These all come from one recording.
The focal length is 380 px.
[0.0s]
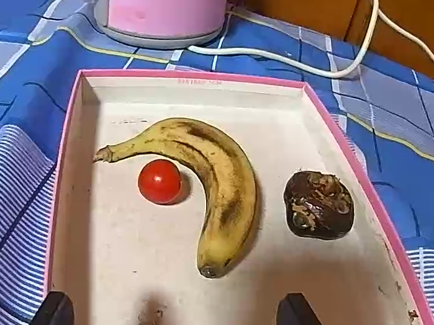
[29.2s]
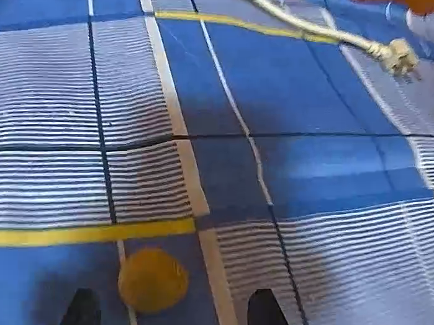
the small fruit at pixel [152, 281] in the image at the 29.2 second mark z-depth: 14 cm
